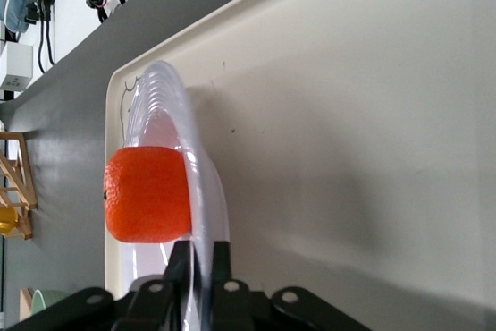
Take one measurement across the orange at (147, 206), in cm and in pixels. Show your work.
Real size ≈ 5.8 cm
Edge pixels: (145, 146), (149, 242)
Size in the image = sqrt((149 - 145)^2 + (242 - 146)^2) = 96 px
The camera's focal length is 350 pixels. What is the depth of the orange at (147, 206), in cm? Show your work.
Distance from the camera = focal length * real size / size in the image = 350 * 5.8 / 96 = 21.1 cm
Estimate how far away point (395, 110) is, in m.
0.151
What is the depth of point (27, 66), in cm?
95.8
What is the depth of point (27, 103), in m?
0.941
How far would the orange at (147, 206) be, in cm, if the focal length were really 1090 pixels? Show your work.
Distance from the camera = focal length * real size / size in the image = 1090 * 5.8 / 96 = 65.9 cm
